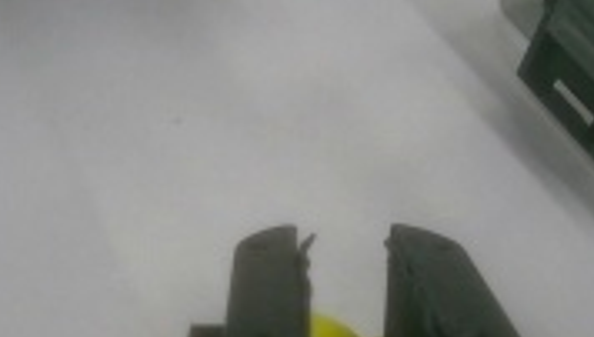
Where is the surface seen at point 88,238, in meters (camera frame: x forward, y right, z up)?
(0.144, -0.042, -0.014)

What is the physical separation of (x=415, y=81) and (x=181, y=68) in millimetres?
54

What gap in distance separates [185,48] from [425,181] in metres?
0.07

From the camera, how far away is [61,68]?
172mm

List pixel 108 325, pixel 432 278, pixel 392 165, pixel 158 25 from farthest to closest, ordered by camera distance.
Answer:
pixel 158 25 > pixel 392 165 > pixel 108 325 > pixel 432 278

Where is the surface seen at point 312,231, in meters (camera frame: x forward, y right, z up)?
(0.144, 0.003, -0.013)

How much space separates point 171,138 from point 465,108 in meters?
0.07

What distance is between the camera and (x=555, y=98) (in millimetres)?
149

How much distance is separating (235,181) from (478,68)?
6.2 centimetres

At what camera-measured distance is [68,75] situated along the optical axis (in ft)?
0.56

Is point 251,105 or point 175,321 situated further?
point 251,105

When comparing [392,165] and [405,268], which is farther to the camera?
[392,165]

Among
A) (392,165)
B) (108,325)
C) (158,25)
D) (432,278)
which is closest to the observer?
(432,278)

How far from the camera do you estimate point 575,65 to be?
0.14 metres

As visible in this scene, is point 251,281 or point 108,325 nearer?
point 251,281

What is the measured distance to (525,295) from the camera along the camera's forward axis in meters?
0.14

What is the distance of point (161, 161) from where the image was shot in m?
0.15

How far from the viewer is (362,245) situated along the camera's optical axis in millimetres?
142

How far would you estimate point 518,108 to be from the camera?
0.529 ft

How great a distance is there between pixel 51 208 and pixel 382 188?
6.8 centimetres

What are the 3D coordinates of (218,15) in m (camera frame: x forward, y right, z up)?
(0.182, -0.019, 0.037)

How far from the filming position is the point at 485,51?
17.2 cm

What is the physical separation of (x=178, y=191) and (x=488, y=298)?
0.09m
